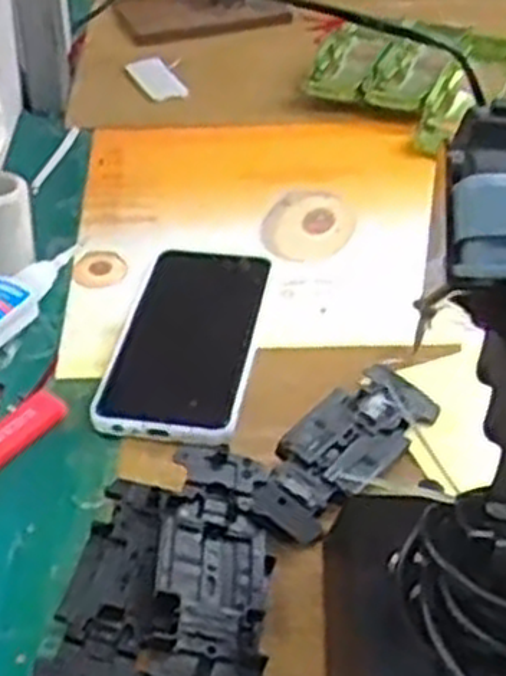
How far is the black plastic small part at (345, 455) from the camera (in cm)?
53.4
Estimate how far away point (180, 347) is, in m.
0.610
